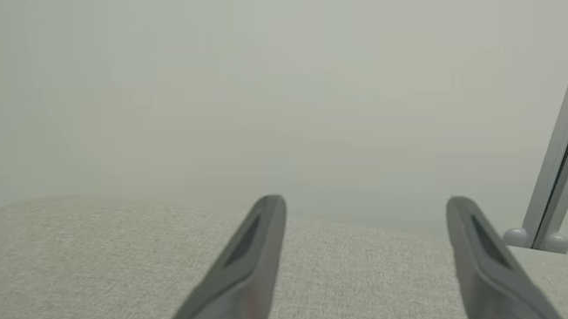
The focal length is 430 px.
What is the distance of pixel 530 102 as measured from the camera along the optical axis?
0.57 metres

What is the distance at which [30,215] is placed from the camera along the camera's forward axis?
17.07 inches

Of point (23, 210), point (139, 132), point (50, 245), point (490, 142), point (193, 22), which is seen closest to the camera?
point (50, 245)

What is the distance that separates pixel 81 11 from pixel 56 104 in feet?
0.52

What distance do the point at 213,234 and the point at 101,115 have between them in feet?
1.44

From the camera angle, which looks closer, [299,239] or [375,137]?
[299,239]

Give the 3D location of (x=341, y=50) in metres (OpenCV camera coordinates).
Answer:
(0.083, -0.155, 0.614)

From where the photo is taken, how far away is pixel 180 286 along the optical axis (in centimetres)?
31.6

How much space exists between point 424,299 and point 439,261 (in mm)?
66

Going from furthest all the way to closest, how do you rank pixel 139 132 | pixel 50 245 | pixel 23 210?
pixel 139 132
pixel 23 210
pixel 50 245

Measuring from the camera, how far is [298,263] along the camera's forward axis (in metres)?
0.34

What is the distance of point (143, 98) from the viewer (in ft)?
2.36

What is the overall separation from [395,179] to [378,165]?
3.7 centimetres

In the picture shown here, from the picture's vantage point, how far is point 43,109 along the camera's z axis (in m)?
0.77

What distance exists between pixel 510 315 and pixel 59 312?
298 mm

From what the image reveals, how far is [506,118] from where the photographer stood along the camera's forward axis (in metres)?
0.58

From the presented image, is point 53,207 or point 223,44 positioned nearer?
point 53,207

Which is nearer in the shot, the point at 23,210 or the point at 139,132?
the point at 23,210

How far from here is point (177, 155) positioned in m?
0.74

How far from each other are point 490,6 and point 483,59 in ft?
0.23

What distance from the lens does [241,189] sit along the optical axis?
0.74m

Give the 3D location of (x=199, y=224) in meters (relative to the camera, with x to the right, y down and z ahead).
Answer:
(-0.073, 0.060, 0.411)

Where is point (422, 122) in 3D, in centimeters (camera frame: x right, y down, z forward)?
(20.8, -5.6, 61.8)
